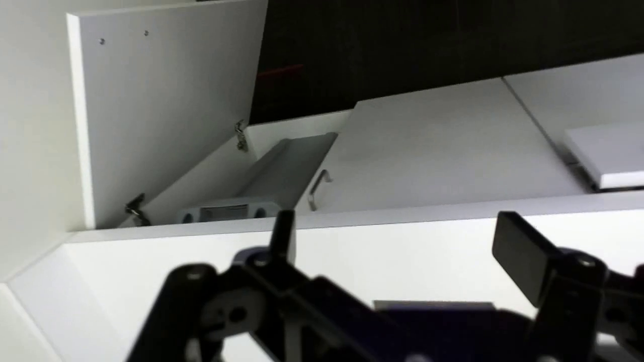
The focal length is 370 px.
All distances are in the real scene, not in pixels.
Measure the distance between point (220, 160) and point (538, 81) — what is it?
93.7 cm

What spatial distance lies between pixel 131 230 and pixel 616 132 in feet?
2.569

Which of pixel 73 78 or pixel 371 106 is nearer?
pixel 73 78

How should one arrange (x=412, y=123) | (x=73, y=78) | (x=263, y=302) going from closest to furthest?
(x=263, y=302), (x=73, y=78), (x=412, y=123)

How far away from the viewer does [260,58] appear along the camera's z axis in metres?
1.347

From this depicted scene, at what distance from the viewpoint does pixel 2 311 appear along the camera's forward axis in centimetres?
61.2

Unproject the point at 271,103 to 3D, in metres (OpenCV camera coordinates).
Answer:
(-0.204, -0.304, 1.417)

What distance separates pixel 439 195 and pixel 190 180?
27.76 inches

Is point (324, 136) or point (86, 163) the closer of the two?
point (86, 163)

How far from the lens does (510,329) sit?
8.9 cm

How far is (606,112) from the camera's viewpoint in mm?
694

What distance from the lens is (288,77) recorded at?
136.0 centimetres

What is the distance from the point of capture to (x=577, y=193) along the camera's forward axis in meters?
0.483

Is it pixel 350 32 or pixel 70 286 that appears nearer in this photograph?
pixel 70 286

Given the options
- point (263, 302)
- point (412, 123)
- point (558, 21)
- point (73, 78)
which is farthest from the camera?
point (558, 21)

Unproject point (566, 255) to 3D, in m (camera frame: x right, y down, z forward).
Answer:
(0.079, 0.024, 0.121)

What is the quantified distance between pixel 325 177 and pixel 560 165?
0.381m

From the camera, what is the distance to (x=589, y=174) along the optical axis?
51.5 cm

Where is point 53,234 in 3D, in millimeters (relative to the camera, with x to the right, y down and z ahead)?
(-471, 91, 640)

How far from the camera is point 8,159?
521 mm

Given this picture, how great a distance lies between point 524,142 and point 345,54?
2.531 feet

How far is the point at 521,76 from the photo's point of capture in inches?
41.42

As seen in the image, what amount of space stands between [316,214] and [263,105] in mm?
921
